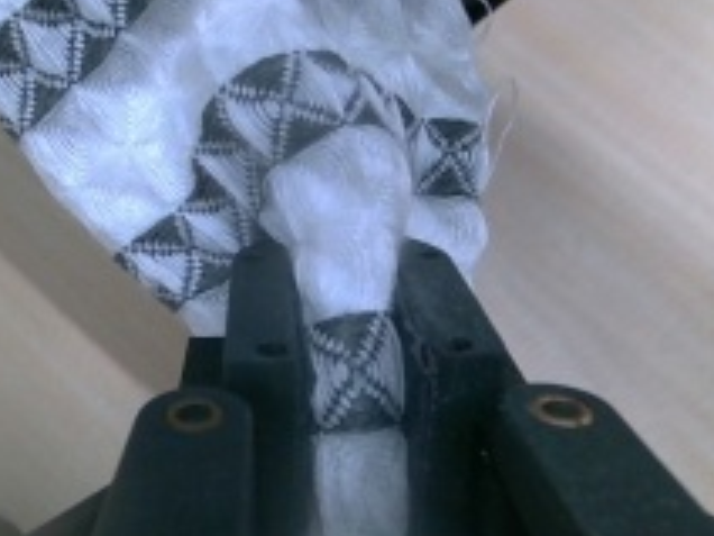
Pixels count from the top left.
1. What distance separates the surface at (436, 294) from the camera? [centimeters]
The depth is 8.8 cm.
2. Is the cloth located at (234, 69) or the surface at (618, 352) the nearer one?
The closer one is the cloth located at (234, 69).
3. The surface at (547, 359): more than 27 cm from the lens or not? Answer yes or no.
No
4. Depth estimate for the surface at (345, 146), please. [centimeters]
Around 9.4 cm.
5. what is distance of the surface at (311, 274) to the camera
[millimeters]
Depth: 90 mm.
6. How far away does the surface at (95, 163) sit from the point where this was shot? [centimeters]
The camera is 9.3 cm from the surface at (95, 163).
